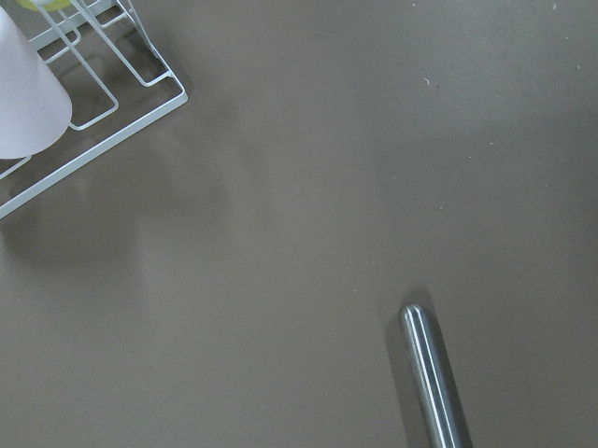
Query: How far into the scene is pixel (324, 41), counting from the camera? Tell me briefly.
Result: In camera coordinates, pixel (324, 41) has a depth of 425 millimeters.
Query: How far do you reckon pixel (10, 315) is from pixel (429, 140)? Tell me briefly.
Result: The segment joining pixel (10, 315) and pixel (429, 140) has a length of 394 millimeters.
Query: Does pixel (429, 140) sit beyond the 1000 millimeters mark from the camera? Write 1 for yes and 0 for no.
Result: 0
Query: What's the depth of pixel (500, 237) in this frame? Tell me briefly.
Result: The depth of pixel (500, 237) is 387 millimeters.
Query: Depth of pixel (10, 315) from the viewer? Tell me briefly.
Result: From the viewpoint of this photo, pixel (10, 315) is 357 millimeters away.
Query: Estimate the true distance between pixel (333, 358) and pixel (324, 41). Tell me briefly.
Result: Straight-line distance, pixel (333, 358) to pixel (324, 41): 298 millimeters.
